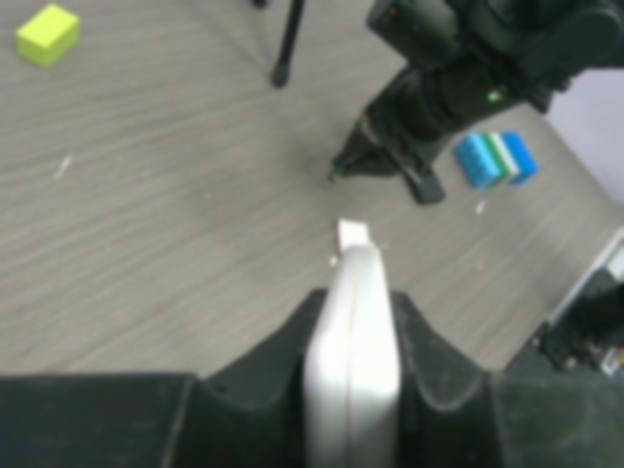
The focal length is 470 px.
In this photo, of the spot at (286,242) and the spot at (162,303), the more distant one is the spot at (286,242).
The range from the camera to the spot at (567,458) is 0.03 m.
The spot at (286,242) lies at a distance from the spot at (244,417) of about 0.39 m.
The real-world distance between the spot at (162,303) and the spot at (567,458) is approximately 0.37 m.
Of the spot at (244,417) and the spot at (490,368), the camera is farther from the spot at (490,368).
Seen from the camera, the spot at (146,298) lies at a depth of 0.38 m.
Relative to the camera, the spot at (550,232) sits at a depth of 0.60 m.
